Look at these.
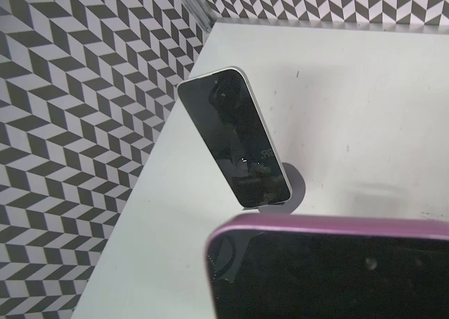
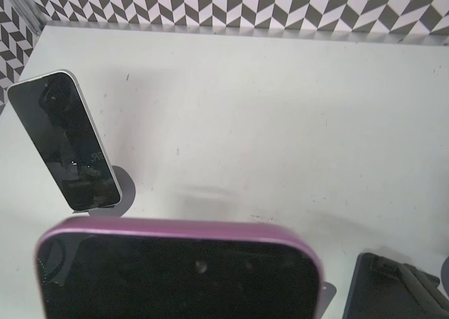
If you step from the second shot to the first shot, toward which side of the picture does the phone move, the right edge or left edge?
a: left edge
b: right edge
b
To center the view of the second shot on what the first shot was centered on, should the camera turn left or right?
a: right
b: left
b
